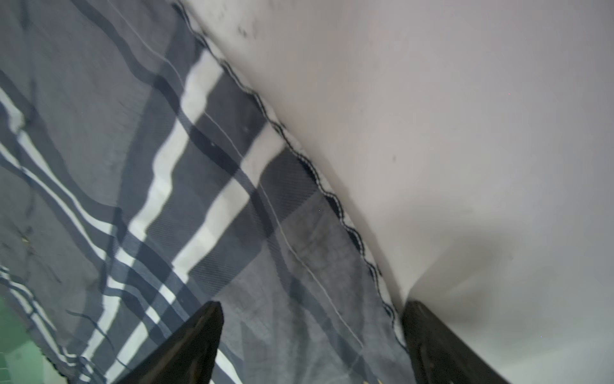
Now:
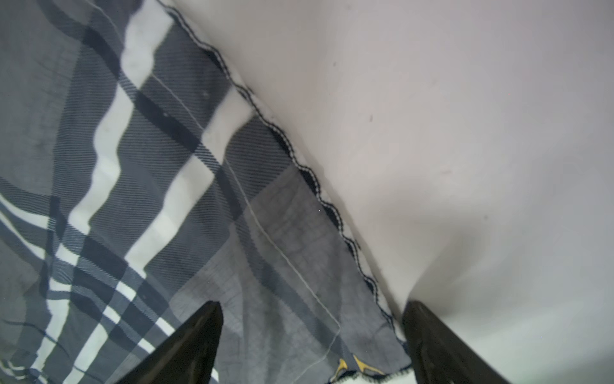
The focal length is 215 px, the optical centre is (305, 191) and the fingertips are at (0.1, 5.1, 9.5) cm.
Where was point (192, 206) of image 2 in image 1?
[230, 222]
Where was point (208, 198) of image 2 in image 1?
[243, 216]
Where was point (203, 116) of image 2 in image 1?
[243, 146]
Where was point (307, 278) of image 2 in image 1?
[330, 294]
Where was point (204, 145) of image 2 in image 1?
[242, 170]
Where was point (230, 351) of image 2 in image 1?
[257, 358]
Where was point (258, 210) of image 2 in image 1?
[287, 230]
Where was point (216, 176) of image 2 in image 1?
[251, 197]
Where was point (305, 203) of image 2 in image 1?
[330, 226]
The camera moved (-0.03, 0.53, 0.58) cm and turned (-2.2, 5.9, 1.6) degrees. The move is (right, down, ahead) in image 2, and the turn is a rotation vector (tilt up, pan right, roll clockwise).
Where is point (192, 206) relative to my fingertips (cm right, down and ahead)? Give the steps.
Match in image 1: (230, 222)
Lens distortion: small, but non-square pixels can throw off triangulation
Estimated depth ≈ 10.4 cm
Right of the camera = (x − centre x) × depth / focal length = (192 − 305) × 10.4 / 215 = -5.5 cm
Down from the camera = (y − centre y) × depth / focal length = (206 − 191) × 10.4 / 215 = 0.7 cm
Offset = (right, down, depth) − fingertips = (-5.5, 0.7, 10.4) − (0.1, 5.1, 9.5) = (-5.6, -4.4, 0.9) cm
Between the fingers? no
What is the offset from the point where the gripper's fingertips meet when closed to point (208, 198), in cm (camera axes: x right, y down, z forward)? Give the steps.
Match in image 1: (243, 216)
Lens distortion: small, but non-square pixels can throw off triangulation
Estimated depth ≈ 10.0 cm
Right of the camera = (x − centre x) × depth / focal length = (208 − 305) × 10.0 / 215 = -4.5 cm
Down from the camera = (y − centre y) × depth / focal length = (198 − 191) × 10.0 / 215 = 0.3 cm
Offset = (right, down, depth) − fingertips = (-4.5, 0.3, 10.0) − (0.1, 5.1, 9.5) = (-4.6, -4.8, 0.5) cm
Between the fingers? no
